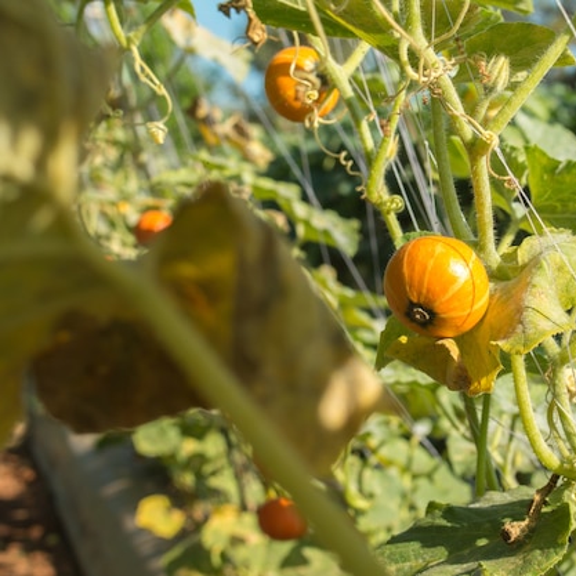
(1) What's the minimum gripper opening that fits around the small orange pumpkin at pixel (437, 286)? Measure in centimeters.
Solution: 7.8 cm
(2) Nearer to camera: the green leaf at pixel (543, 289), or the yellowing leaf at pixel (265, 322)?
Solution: the yellowing leaf
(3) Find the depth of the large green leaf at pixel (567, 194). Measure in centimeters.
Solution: 127.8 cm
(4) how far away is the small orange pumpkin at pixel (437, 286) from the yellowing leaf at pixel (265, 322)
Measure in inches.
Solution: 10.6 in
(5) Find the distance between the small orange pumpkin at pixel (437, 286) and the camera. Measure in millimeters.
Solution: 1005 mm
